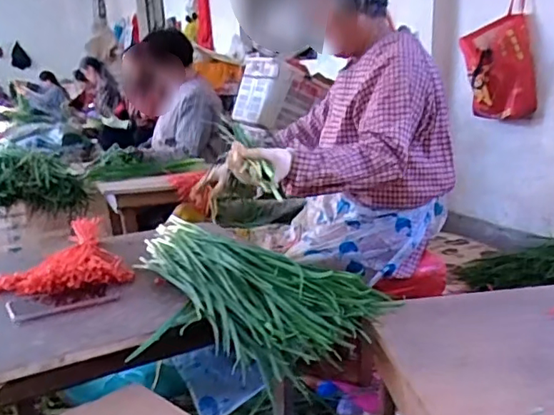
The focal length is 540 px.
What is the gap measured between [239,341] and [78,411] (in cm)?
23.5

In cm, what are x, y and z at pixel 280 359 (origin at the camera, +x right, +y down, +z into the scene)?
(0.5, 22.9, 80.5)

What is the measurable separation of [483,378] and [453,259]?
172.3cm

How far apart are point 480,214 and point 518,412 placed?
6.525 feet

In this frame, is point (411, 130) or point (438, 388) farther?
point (411, 130)

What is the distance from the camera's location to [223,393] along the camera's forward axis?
126.1 centimetres

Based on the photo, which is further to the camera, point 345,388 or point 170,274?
point 345,388

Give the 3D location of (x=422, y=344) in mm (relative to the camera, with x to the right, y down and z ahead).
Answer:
(220, 207, 786)

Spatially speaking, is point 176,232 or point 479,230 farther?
point 479,230

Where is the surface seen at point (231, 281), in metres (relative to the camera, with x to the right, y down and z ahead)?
(-0.076, 0.126, 0.929)

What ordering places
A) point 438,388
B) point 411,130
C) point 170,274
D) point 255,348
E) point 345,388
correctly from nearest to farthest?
point 438,388, point 255,348, point 170,274, point 411,130, point 345,388

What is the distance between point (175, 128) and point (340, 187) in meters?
1.408

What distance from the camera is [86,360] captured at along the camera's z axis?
0.799 m

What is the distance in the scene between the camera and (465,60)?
212.9cm

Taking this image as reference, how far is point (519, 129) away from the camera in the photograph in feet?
7.158

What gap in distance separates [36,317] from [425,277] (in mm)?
863

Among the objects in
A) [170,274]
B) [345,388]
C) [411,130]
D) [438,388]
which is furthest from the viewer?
[345,388]

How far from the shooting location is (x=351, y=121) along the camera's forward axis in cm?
125.5

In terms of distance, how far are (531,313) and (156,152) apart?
186.8 centimetres

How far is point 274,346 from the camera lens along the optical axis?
31.94 inches

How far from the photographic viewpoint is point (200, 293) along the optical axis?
91.8 centimetres

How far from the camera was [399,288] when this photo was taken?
129.6 centimetres

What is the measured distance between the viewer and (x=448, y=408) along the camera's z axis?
0.616m
